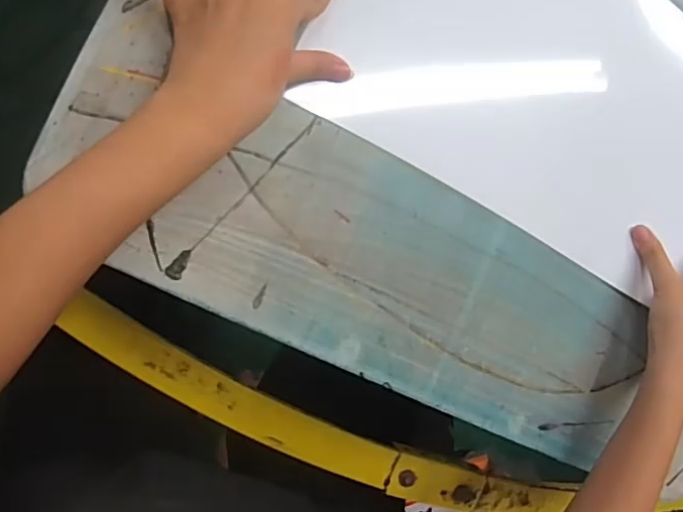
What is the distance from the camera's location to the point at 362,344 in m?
0.386

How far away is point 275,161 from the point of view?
14.54 inches

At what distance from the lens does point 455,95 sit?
953mm

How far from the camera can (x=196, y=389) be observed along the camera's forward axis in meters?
0.490

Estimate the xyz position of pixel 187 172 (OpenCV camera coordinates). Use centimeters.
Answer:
(-7.5, -4.1, 29.6)

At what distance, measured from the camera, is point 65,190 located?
0.265 meters

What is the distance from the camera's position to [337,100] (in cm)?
96.9

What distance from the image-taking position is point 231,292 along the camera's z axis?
0.363 m

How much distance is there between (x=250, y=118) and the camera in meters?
0.311

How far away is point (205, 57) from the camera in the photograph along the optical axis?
0.295m
